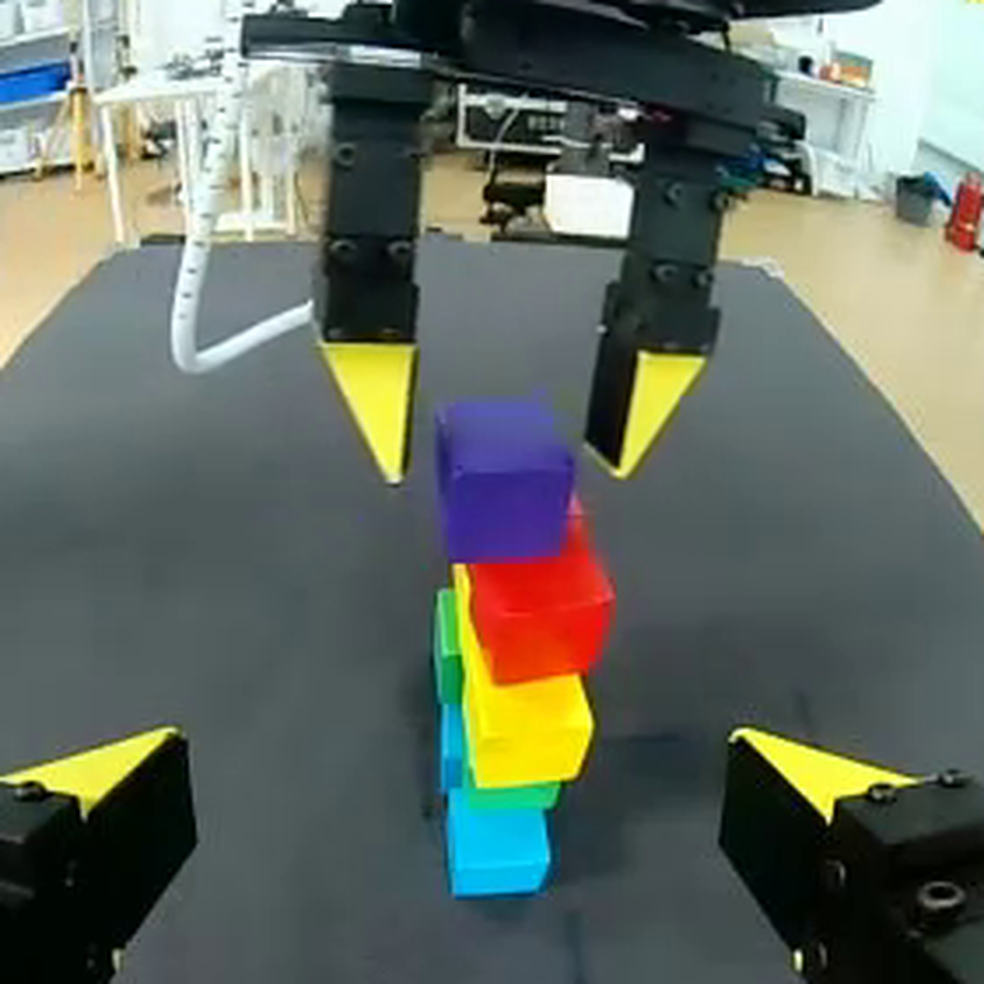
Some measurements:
Query: For a two-finger grasp, how wide is the purple cube near <506, 456>?
Result: ~33 mm
